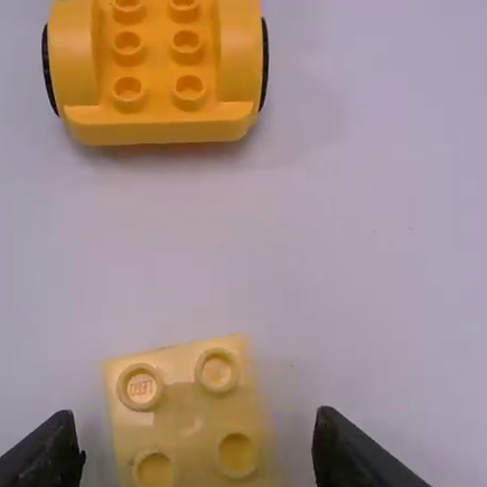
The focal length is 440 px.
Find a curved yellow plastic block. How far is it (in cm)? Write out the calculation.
Location: (198, 476)
Opposite edges: (116, 461), (270, 434)
Size in the image = sqrt((270 - 116)**2 + (461 - 434)**2) = 156 px
Real size ~ 3.2 cm
Distance = focal length * real size / size in the image = 440 * 3.2 / 156 = 9.0 cm
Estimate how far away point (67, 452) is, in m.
0.088
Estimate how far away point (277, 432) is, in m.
0.110
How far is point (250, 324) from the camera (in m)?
0.119
